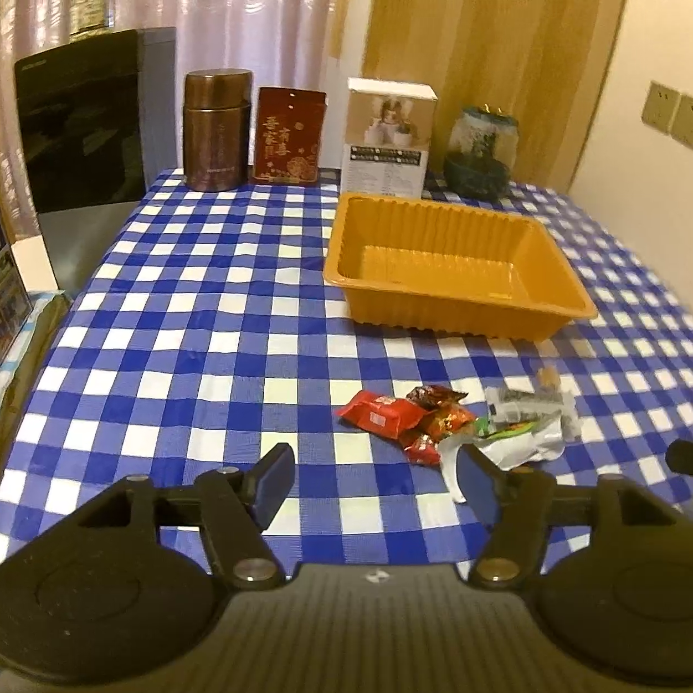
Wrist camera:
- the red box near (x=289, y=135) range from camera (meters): 0.577
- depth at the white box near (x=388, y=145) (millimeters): 580
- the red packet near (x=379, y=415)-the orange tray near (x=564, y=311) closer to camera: red packet
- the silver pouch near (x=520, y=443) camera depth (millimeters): 300
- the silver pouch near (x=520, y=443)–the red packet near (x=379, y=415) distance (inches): 4.4
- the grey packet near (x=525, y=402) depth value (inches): 13.1
